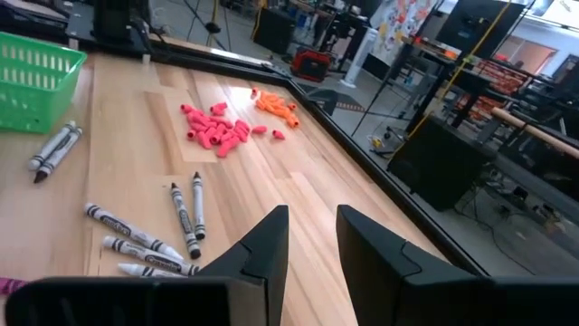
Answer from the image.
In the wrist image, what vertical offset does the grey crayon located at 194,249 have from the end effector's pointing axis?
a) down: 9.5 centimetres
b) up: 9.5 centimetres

a) down: 9.5 centimetres

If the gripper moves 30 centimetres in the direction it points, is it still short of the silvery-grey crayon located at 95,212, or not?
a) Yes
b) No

b) No

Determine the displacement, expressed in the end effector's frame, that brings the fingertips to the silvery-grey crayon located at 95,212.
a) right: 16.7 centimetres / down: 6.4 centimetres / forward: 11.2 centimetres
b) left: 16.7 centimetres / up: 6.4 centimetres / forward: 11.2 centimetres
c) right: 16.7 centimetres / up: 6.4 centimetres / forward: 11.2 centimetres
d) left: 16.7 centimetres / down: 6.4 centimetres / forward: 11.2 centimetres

d) left: 16.7 centimetres / down: 6.4 centimetres / forward: 11.2 centimetres

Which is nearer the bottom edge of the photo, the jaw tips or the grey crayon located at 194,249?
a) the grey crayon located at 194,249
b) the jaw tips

a) the grey crayon located at 194,249

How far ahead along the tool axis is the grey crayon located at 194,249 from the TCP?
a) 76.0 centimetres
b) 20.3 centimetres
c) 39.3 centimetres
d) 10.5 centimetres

d) 10.5 centimetres

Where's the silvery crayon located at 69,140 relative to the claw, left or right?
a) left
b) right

a) left

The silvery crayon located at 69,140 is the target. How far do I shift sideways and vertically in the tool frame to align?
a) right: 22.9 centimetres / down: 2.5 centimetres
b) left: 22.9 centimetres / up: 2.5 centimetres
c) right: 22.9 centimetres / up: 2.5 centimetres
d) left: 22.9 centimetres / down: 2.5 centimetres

d) left: 22.9 centimetres / down: 2.5 centimetres

